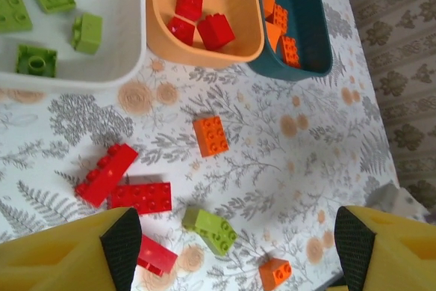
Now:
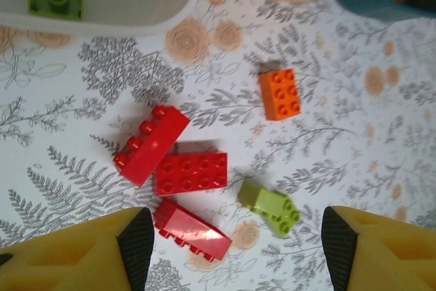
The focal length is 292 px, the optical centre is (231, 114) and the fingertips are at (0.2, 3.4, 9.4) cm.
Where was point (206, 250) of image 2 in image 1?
[155, 265]
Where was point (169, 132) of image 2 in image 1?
[122, 163]
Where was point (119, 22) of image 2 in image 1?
[83, 79]
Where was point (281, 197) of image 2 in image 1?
[218, 217]
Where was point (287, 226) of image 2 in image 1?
[226, 244]
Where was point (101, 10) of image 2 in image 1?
[69, 75]
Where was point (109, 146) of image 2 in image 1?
[70, 180]
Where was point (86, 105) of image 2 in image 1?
[52, 146]
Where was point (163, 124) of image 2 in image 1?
[116, 158]
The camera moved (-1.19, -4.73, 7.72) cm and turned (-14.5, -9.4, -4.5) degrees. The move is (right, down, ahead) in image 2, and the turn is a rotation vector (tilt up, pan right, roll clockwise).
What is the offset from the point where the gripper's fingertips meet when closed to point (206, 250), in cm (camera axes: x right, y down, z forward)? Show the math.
Match in image 1: (155, 265)
Lens distortion: small
Without the rotation = (155, 265) rotated by (14.5, 9.4, 4.5) degrees = (201, 174)
Disparity in y = 174 - 250 = -76 px
Pixels from centre = 174 - 114 = 60 px
Depth = (focal length × move down - pixels from centre × move ahead) / disparity = (292 × (-4.73) - 60 × 7.72) / (-76) = (-1381.16 - 463.2) / (-76) = -1844.36 / (-76) = 24.3 cm
Right of the camera = (x - centre x) × depth / focal length = (206 - 231) × 24.3 / 292 = -2.1 cm
Down from the camera = (y - centre y) × depth / focal length = (250 - 114) × 24.3 / 292 = 11.3 cm
Offset = (right, down, depth) - fingertips = (-2.1, 11.3, 24.3) - (0.2, 3.4, 9.4) = (-2.3, 7.9, 14.9) cm
If I closed now, would that point be between the fingertips? no
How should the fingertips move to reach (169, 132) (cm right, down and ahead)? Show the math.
Match in image 1: (122, 163)
Lens distortion: small
Without the rotation = (122, 163) rotated by (14.5, 9.4, 4.5) degrees = (174, 82)
Disparity in y = 82 - 132 = -50 px
Pixels from centre = 82 - 114 = -32 px
Depth = (focal length × move down - pixels from centre × move ahead) / disparity = (292 × (-4.73) - (-32) × 7.72) / (-50) = (-1381.16 - (-247.04)) / (-50) = -1134.12 / (-50) = 22.7 cm
Right of the camera = (x - centre x) × depth / focal length = (169 - 231) × 22.7 / 292 = -4.8 cm
Down from the camera = (y - centre y) × depth / focal length = (132 - 114) × 22.7 / 292 = 1.4 cm
Offset = (right, down, depth) - fingertips = (-4.8, 1.4, 22.7) - (0.2, 3.4, 9.4) = (-5.0, -2.0, 13.3) cm
If I closed now, would that point be between the fingertips? no
